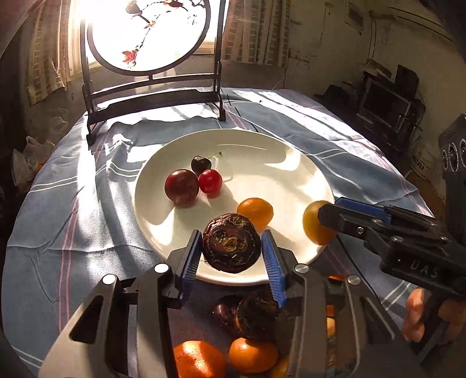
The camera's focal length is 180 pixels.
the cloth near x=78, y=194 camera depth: 21 centimetres
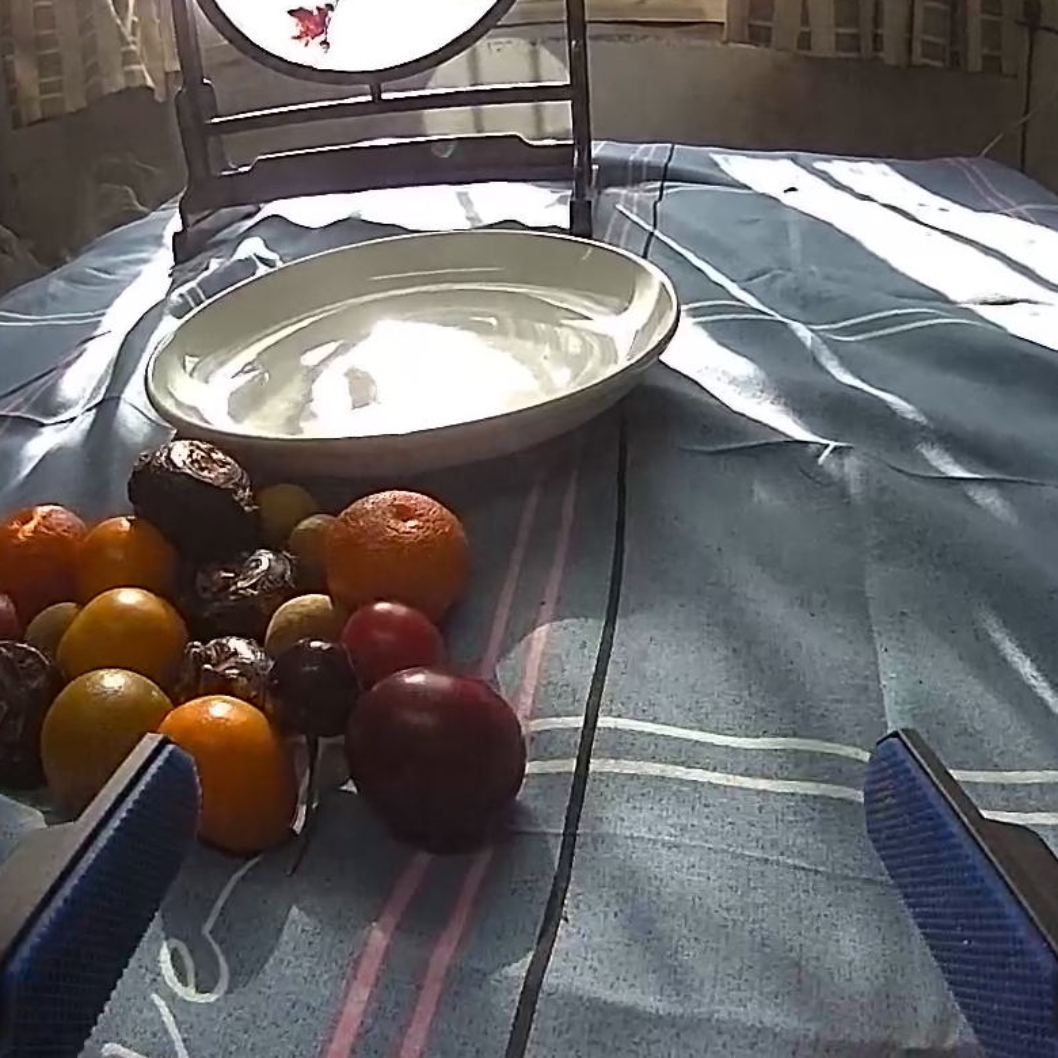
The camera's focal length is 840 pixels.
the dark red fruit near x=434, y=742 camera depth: 18 centimetres
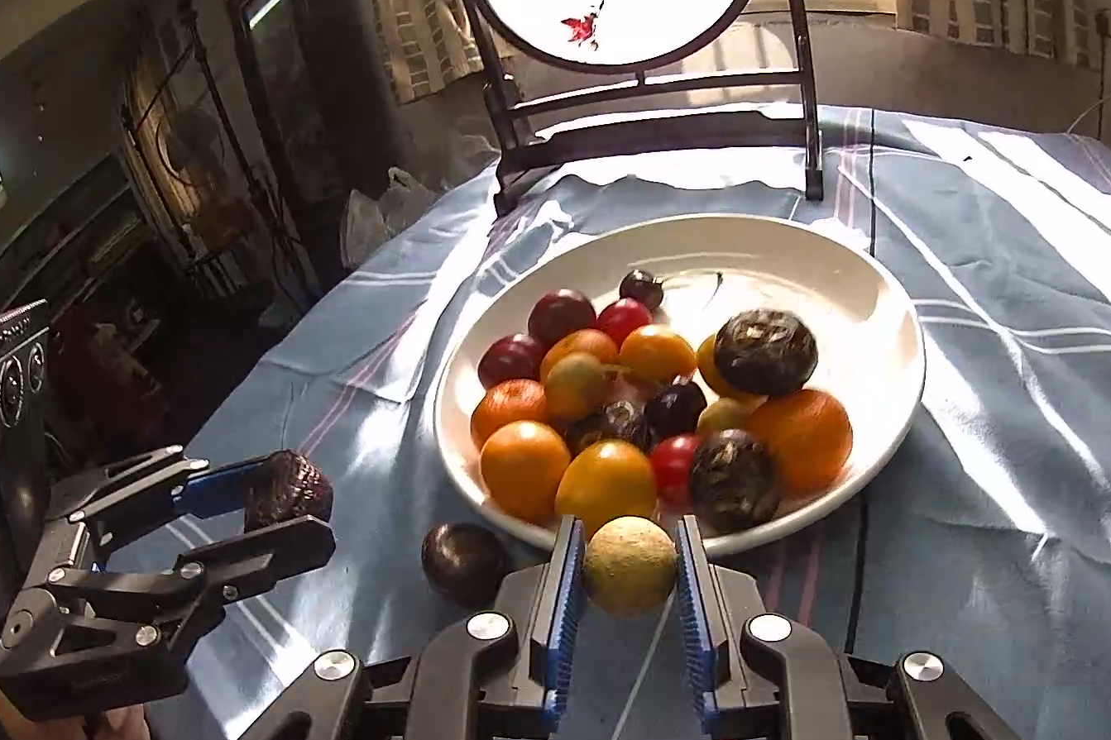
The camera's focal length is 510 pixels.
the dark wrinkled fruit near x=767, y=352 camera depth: 19 centimetres
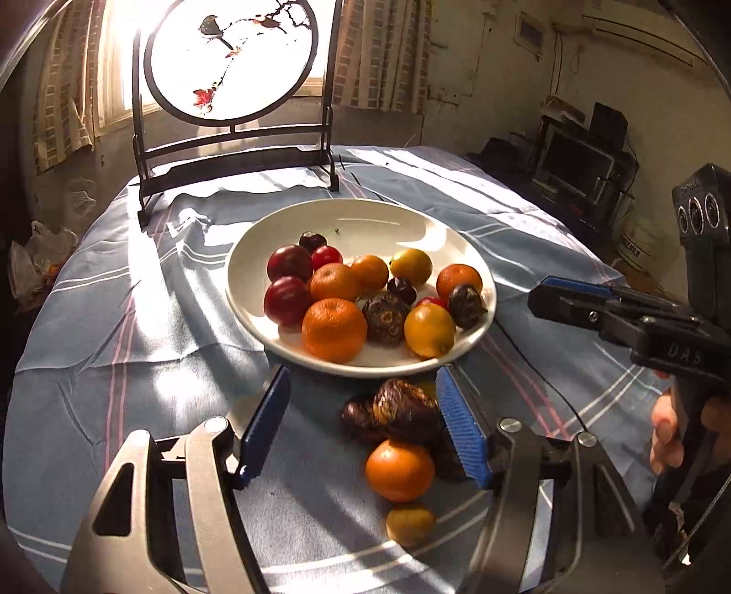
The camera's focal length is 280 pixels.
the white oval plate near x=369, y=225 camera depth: 35 centimetres
